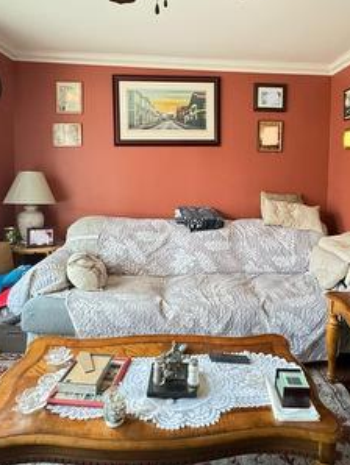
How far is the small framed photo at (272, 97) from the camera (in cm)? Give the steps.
Endpoints: (253, 97), (287, 97)
Physical span ≈ 32.7 cm
Apparent span = 287 - 253 = 34 px
Focal length ≈ 330 px
Depth = focal length * physical span / apparent span = 330 * 32.7 / 34 = 317.4 cm
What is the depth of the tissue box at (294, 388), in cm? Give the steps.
Endpoints: (292, 367), (292, 408)
Physical span ≈ 14.9 cm
Apparent span = 408 - 367 = 41 px
Depth = focal length * physical span / apparent span = 330 * 14.9 / 41 = 119.9 cm
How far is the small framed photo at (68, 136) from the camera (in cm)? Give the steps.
Endpoints: (52, 135), (82, 135)
Physical span ≈ 27.9 cm
Apparent span = 82 - 52 = 30 px
Depth = focal length * physical span / apparent span = 330 * 27.9 / 30 = 306.9 cm
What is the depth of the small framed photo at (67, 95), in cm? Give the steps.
Endpoints: (69, 81), (69, 114)
Physical span ≈ 30.7 cm
Apparent span = 114 - 81 = 33 px
Depth = focal length * physical span / apparent span = 330 * 30.7 / 33 = 307.0 cm
